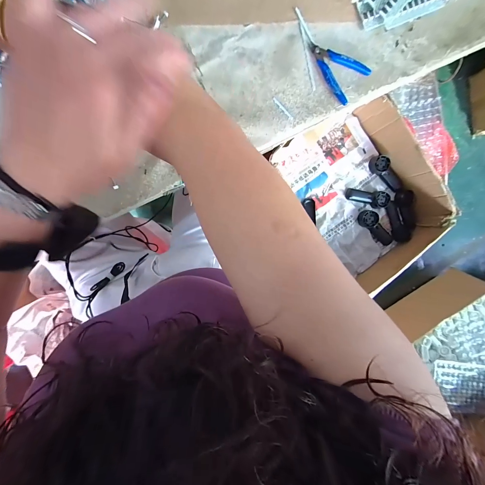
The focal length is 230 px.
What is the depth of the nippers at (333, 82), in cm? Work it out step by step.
Endpoints: (311, 44), (346, 105)
Actual size ~ 12.9 cm
Size in the image = sqrt((346 - 311)**2 + (105 - 44)**2) = 70 px
Depth = focal length * actual size / size in the image = 230 * 12.9 / 70 = 42.4 cm
